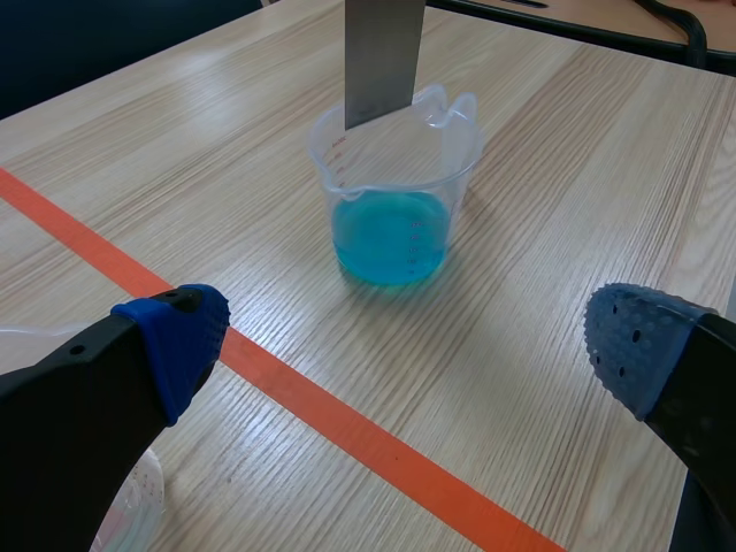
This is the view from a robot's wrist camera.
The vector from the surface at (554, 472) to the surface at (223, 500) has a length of 15.4 centimetres.
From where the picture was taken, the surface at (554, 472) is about 21.1 centimetres away.
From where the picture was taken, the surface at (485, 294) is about 27.8 centimetres away.
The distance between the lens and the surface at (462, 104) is 40.7 centimetres.
